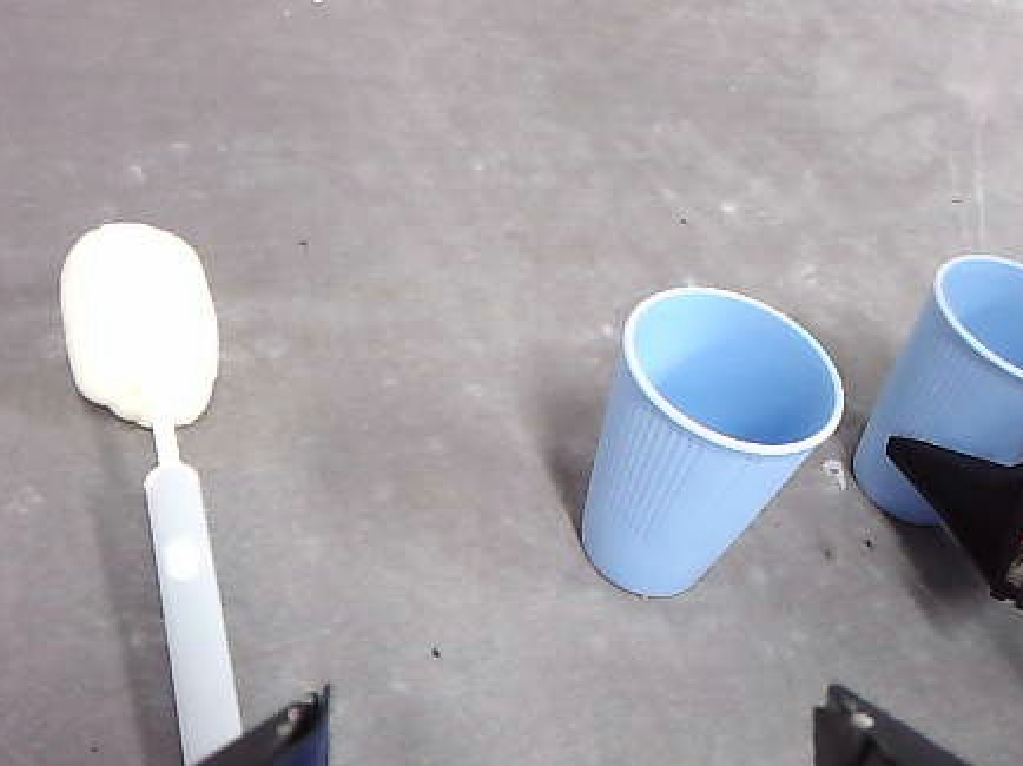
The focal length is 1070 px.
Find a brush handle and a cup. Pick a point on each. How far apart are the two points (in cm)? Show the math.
Brush handle: at (175, 507), depth ≈ 37.9 cm
Cup: at (727, 392), depth ≈ 42.9 cm
Difference in the image plane ≈ 20.7 cm
Depth difference = 42.9 − 37.9 = 5.0 cm
Total distance = √(difference in the image plane² + depth difference²) = √(20.7² + 5.0²) = 21.3 cm
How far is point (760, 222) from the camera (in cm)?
64.7
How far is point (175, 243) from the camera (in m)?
0.432
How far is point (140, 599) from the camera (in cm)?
37.9
